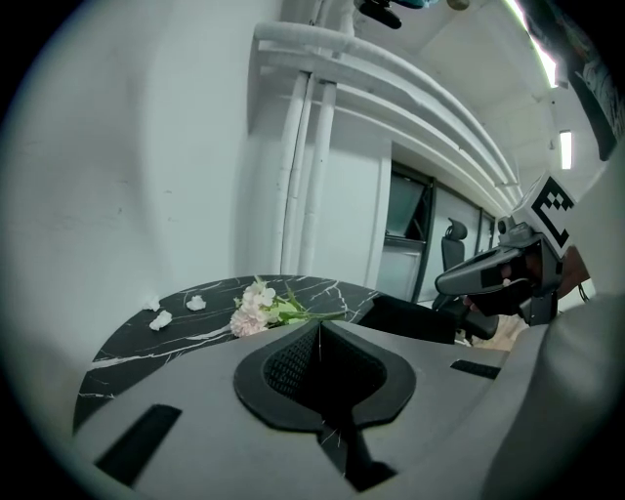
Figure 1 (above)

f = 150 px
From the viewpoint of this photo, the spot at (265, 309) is 25.1 cm away.
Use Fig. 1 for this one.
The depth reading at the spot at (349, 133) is 94.8 cm.
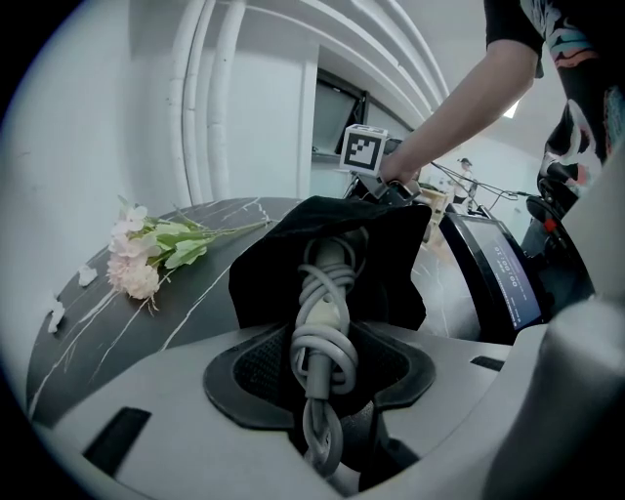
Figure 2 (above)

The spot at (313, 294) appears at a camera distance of 9.3 cm.
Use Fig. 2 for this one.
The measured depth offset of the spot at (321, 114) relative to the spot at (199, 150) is 75.7 cm.
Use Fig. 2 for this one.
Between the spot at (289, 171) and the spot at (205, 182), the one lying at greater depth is the spot at (289, 171).
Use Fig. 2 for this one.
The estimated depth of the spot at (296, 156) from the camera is 92.4 cm.
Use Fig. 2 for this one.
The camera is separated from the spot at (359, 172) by 21.8 cm.
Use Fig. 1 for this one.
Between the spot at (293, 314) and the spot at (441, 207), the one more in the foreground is the spot at (293, 314).
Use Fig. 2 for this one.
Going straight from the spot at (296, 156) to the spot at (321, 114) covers 83.6 cm.
